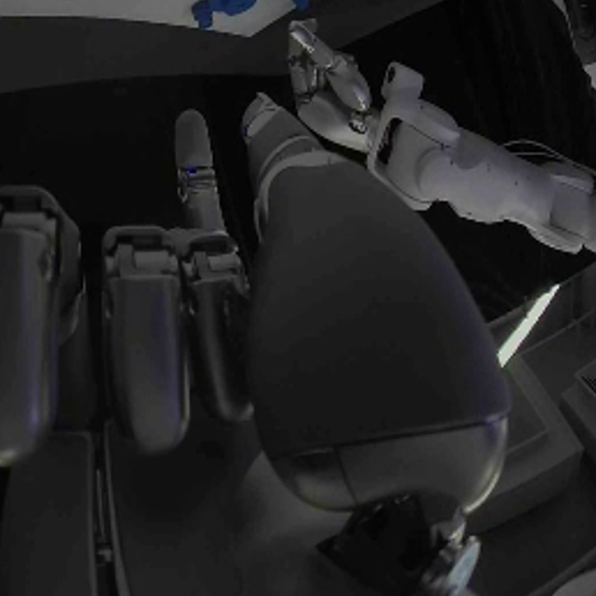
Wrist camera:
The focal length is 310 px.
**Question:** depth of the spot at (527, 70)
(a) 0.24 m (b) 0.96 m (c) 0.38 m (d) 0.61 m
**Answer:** b

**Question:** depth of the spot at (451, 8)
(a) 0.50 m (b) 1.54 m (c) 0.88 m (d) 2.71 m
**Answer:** c

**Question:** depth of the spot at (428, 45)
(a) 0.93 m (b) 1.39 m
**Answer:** a

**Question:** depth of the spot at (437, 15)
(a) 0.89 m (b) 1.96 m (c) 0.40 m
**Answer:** a

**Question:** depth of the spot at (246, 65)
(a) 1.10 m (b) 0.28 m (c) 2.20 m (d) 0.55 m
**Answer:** d

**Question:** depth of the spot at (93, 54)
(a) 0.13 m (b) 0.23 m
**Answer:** b

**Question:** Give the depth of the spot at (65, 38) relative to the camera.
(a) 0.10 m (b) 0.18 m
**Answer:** b

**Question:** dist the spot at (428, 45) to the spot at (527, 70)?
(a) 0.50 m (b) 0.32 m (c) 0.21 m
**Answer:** a

